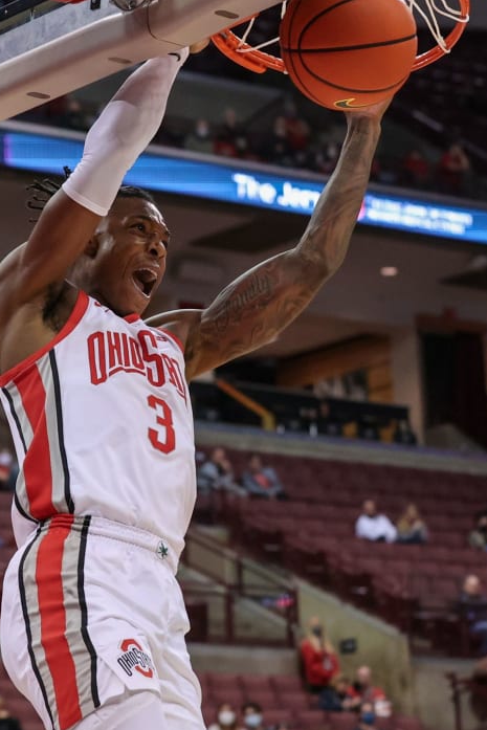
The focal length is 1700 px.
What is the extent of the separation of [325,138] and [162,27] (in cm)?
1661

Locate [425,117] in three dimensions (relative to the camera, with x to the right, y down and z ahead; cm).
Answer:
(233, -316, 2185)

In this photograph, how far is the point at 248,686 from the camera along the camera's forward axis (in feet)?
48.2

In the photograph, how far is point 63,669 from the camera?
3376mm

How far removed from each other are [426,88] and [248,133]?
3.80m

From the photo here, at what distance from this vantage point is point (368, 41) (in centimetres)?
399

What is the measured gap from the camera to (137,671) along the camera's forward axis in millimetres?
3343

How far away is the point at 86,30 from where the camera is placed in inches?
148

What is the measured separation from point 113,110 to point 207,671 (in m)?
12.0

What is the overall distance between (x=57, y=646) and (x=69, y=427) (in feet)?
1.56

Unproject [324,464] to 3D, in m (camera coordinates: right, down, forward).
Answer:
(0.98, 1.21, 20.65)

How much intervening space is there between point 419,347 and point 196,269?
4.01 m

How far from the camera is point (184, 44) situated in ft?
12.3

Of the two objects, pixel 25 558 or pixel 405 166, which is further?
pixel 405 166

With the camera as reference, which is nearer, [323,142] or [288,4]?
[288,4]

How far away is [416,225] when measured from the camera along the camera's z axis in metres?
20.4

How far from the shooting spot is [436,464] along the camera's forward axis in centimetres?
2212

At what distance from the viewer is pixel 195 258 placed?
22.2 m

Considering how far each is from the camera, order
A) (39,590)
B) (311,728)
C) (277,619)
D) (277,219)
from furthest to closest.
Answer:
(277,219) → (277,619) → (311,728) → (39,590)

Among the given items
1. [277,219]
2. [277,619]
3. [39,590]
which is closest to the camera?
[39,590]

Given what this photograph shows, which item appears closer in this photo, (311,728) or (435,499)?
(311,728)

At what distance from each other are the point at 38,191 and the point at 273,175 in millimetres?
15389

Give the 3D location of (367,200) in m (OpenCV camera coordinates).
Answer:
(1.42, -1.89, 19.63)
